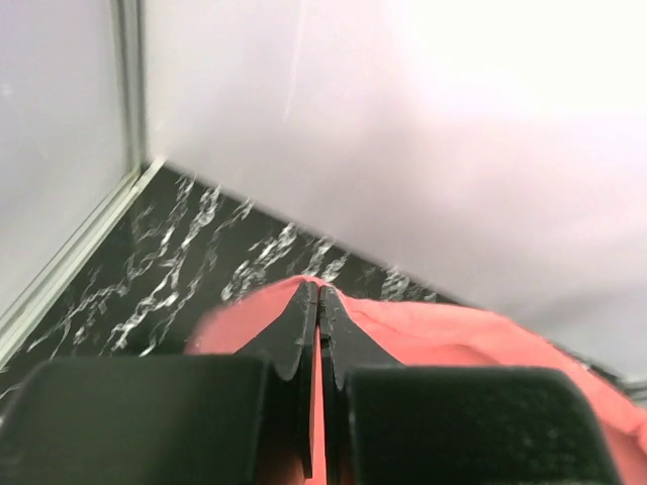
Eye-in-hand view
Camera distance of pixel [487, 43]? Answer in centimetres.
That's 43.2 cm.
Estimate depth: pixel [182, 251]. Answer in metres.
Approximately 0.674 m.
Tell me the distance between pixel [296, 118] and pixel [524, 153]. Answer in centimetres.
Roughly 32.1 cm.
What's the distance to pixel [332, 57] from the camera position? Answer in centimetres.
Depth: 49.3 cm.
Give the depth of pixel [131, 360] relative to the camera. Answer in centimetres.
About 3.5 cm.
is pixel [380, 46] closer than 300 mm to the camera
no
